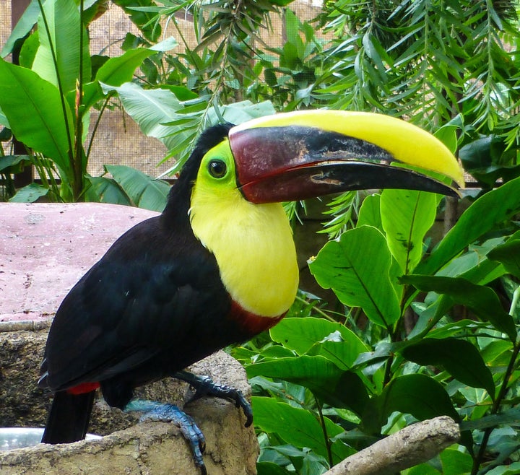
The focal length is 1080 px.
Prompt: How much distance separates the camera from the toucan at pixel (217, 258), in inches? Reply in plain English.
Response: Measured from the camera, the toucan at pixel (217, 258) is 30.6 in away.

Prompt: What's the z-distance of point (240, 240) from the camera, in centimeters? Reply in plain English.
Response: The range from the camera to point (240, 240) is 77.4 cm.

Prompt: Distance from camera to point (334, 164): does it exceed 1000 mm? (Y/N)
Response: N

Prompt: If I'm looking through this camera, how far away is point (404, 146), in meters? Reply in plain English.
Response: In this image, the depth of point (404, 146) is roughly 0.751 m.

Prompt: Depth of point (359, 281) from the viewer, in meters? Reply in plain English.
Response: In this image, the depth of point (359, 281) is roughly 0.929 m.

